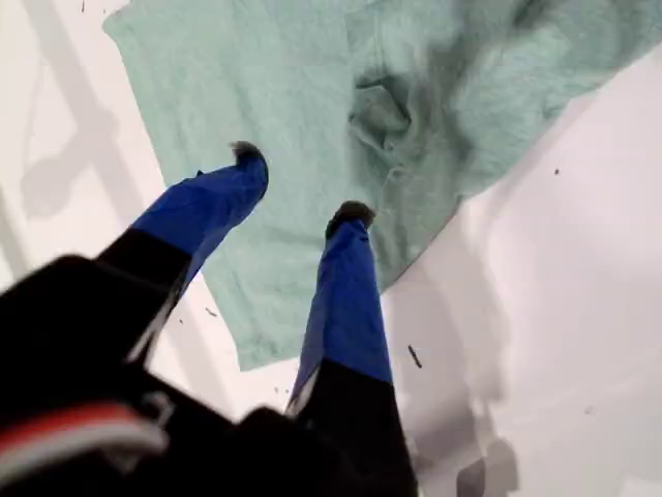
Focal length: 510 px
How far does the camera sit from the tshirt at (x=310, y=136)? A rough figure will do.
~31 cm.
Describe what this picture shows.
A black gripper with two blue-wrapped fingers is over a pale green piece of fabric, partly wrinkled, lying on a white surface.
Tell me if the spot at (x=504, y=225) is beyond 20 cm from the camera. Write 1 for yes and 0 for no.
1
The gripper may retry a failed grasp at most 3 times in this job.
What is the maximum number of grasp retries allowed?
At most 3 retries are allowed.
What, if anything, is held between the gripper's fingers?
Nothing appears to be held between the fingers, which are spread apart over the green fabric.
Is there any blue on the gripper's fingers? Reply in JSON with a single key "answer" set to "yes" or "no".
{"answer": "yes"}
